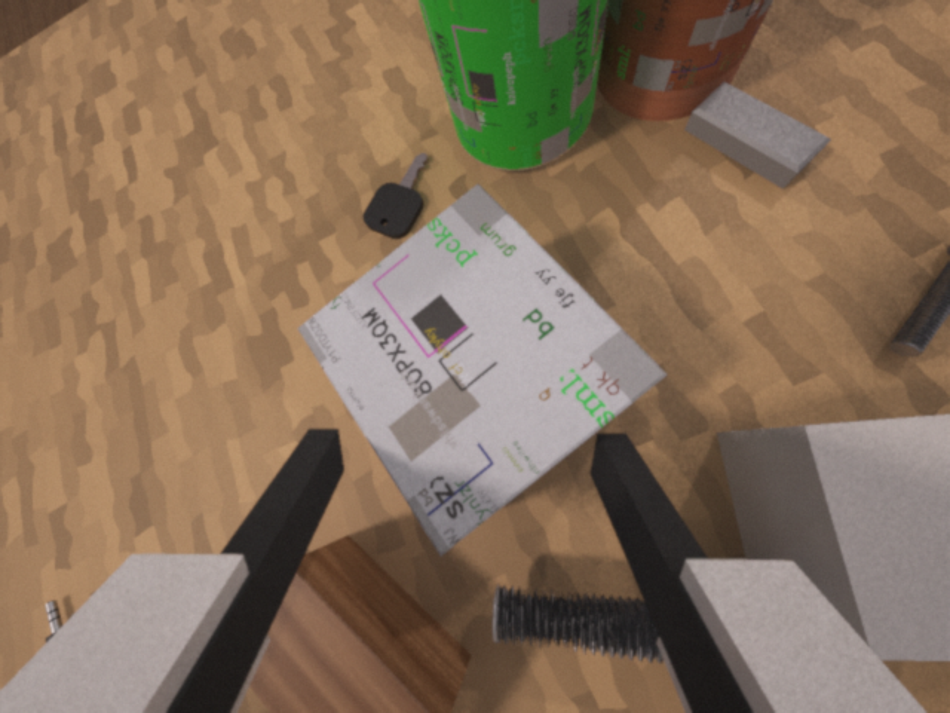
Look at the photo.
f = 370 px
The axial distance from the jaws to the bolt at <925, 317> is one inch.
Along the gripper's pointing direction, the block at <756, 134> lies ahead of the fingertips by three inches.
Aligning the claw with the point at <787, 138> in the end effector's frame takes five inches right and three inches up.
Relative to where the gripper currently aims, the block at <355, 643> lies one inch left and two inches down.
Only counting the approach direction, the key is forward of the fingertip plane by four inches.
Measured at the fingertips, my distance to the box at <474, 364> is one inch.
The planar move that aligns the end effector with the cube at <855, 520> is three inches right and zero inches down.
